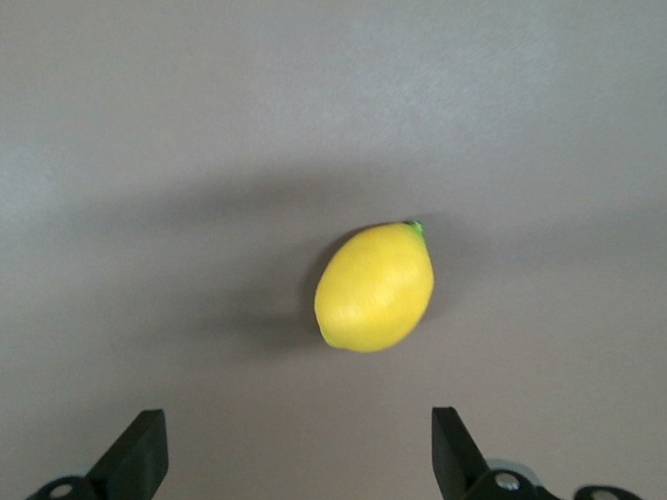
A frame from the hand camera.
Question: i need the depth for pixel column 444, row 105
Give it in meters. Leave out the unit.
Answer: 0.277

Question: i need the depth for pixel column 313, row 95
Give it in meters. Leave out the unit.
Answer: 0.277

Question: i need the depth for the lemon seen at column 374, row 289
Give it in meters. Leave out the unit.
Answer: 0.243

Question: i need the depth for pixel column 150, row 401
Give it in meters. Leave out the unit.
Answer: 0.326

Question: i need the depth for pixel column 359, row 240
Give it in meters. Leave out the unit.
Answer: 0.260

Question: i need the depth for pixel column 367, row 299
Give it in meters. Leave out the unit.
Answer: 0.243

